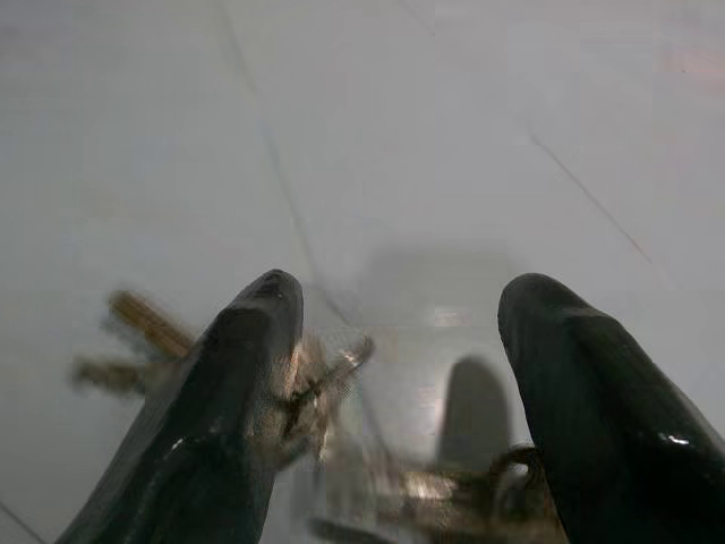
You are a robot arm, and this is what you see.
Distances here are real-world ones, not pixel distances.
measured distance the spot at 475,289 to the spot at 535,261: 2.5 centimeters.
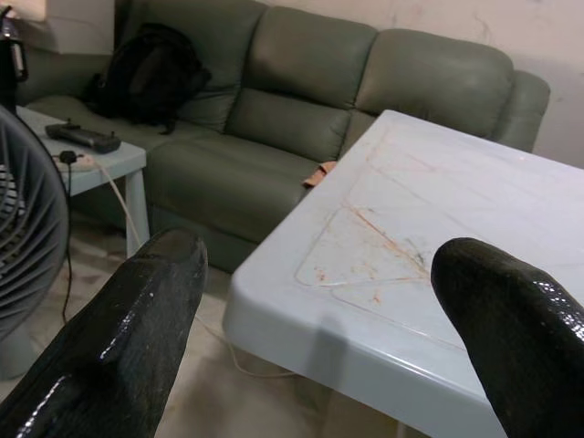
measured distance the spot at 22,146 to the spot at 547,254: 50.2 centimeters.
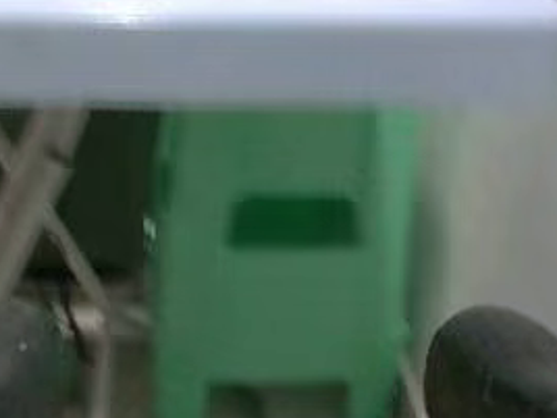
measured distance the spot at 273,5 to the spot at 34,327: 33.6 centimeters.
